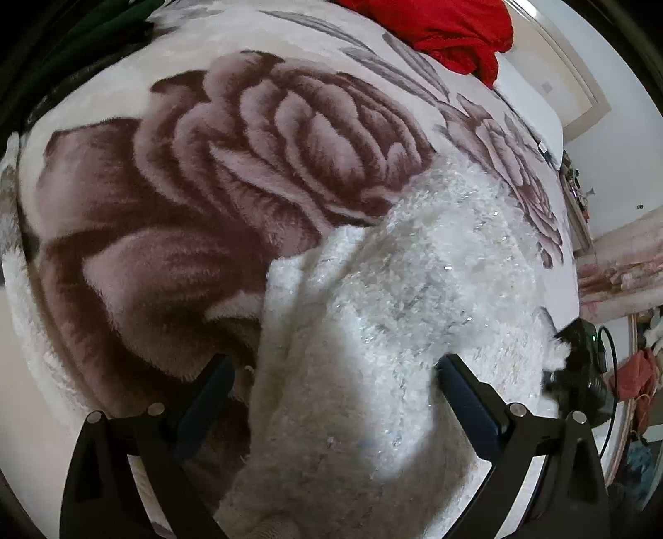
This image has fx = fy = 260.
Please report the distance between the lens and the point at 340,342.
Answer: About 10.7 centimeters.
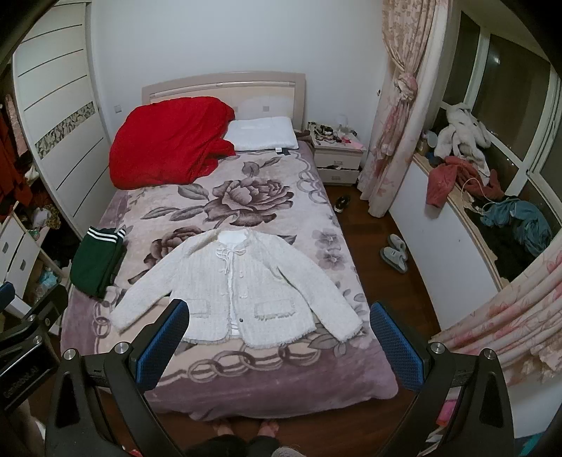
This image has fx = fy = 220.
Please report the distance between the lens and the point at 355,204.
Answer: About 174.1 centimeters.
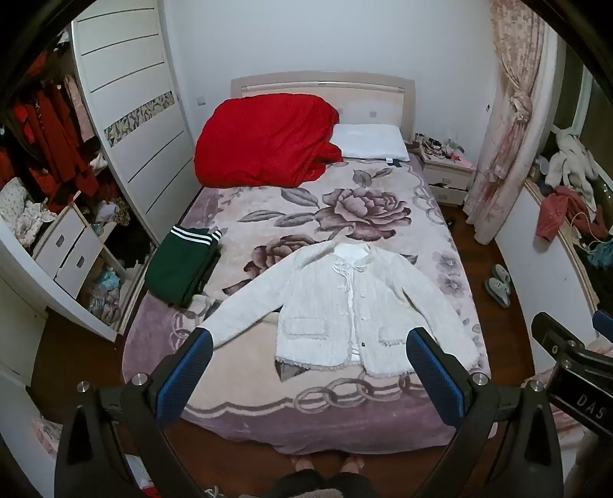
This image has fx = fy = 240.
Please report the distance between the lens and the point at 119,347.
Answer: About 102.8 centimeters.
